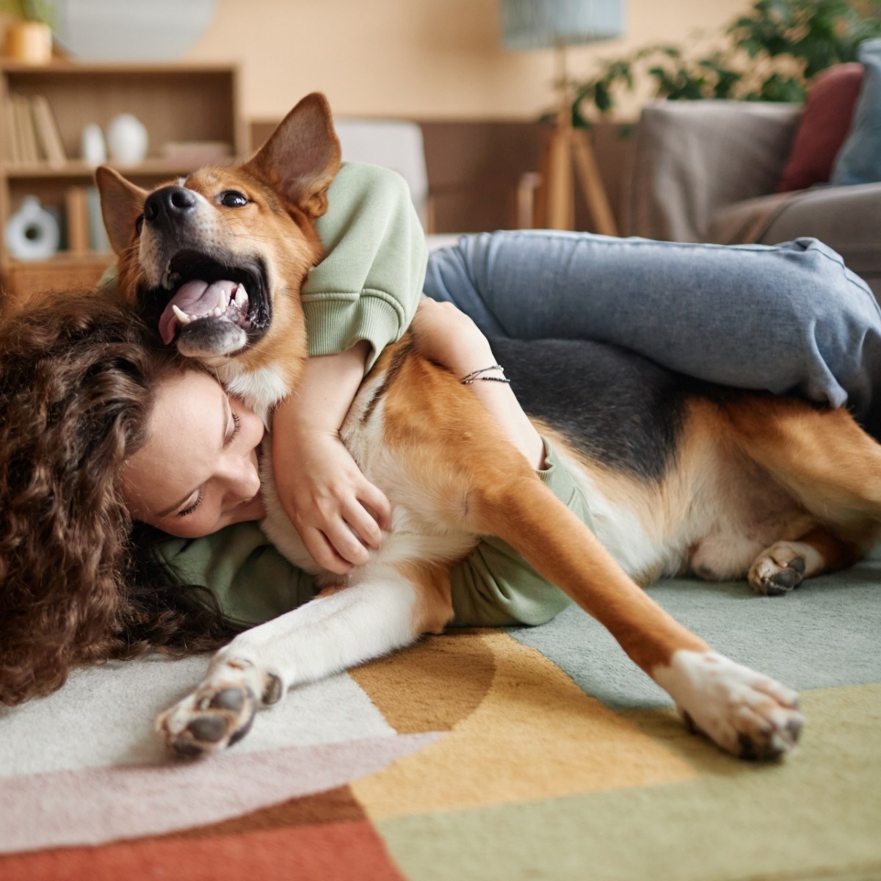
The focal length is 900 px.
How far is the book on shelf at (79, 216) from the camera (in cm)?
520.7
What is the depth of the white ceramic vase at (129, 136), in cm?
519.5
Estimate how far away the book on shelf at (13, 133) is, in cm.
511.3
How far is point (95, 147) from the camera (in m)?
5.219
